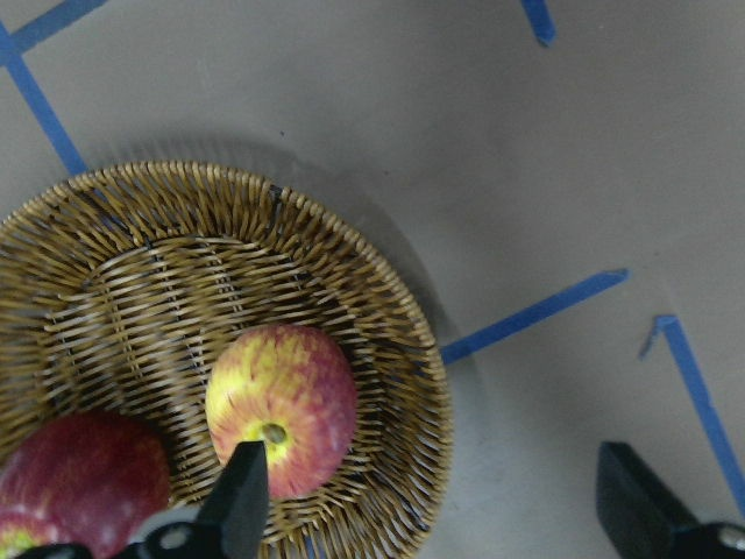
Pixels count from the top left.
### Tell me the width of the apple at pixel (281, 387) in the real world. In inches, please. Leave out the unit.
2.5

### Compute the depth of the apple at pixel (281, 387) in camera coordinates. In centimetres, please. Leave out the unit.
21.7

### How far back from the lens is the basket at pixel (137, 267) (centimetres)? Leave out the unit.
25.6

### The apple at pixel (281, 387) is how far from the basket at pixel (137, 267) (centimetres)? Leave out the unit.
9.8

